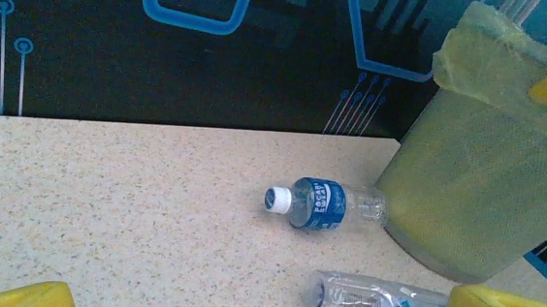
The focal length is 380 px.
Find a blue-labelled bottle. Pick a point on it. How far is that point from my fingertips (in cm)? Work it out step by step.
Where the fingertips would meet: at (258, 303), depth ~ 9.3 cm
Blue-labelled bottle: at (316, 203), depth ~ 43.5 cm
Forward = object depth - fingertip depth = 43.5 - 9.3 = 34.2 cm
Right of the fingertips ~ 7.2 cm
Down from the fingertips ~ 1.0 cm
Total distance = sqrt(forward**2 + right**2 + down**2) = sqrt(34.2**2 + 7.2**2 + 1.0**2) = 35.0 cm
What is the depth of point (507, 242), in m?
0.455
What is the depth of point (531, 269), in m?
0.629
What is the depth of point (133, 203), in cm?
39.9
